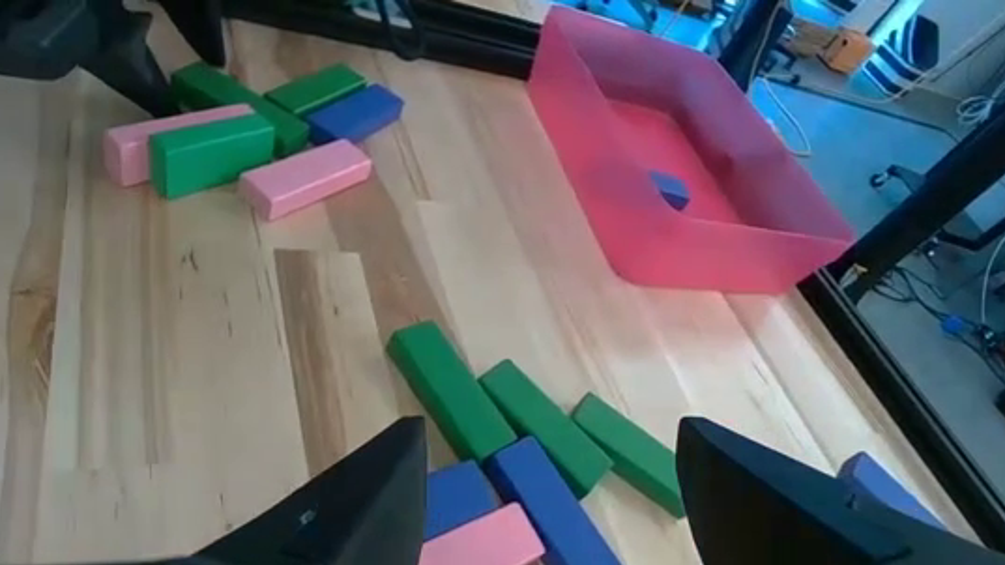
in this photo, which way does the pink tray at <644, 111> have to slide to end up at the green block at <470, 421>: right or left? Left
Against the pink tray at <644, 111>, is the pink block at <483, 550> positioned right or left in this shot? Left
Would a 4 cm gap between the fingers be too small for the green block at <470, 421>? (Y/N) N
camera frame: the location of the pink block at <483, 550> relative to the blue block at <582, 564>, as left/right, up/down, forward/back distances? Left by 4.0 cm, then up by 1.0 cm, then back by 1.2 cm
To be placed on the blue block at <582, 564>, does the green block at <470, 421> have to go down or up in the frame? Down
To head to the green block at <470, 421>, should the pink tray at <644, 111> move down or up in the image? Down
